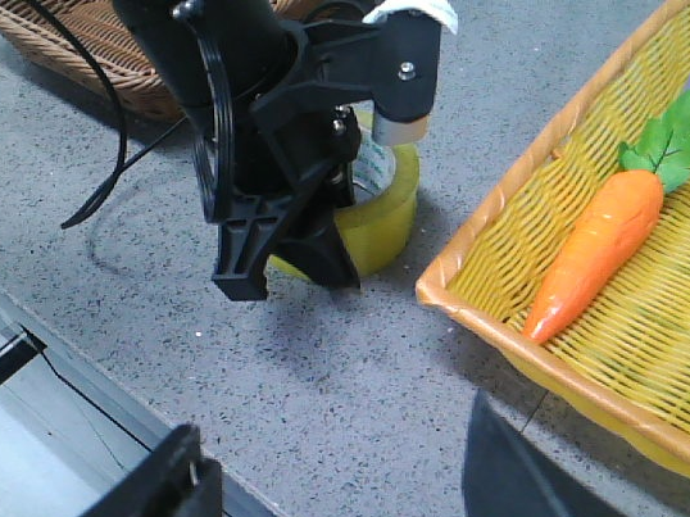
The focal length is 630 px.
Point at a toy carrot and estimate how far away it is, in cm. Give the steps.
Position in the image: (616, 223)
Endpoints: (591, 200), (646, 238)
Span in pixels = √((646 - 591)² + (238 - 200)²) = 67 px
Physical span ≈ 3.7 cm
Depth = focal length · physical span / span in pixels = 630 · 3.7 / 67 = 34.8 cm
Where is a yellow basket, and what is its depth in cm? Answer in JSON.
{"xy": [647, 364], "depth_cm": 34.3}
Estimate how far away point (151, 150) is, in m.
0.464
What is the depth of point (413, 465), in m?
0.318
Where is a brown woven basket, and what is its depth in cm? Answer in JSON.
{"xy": [91, 19], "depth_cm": 55.1}
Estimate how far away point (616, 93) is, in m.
0.412
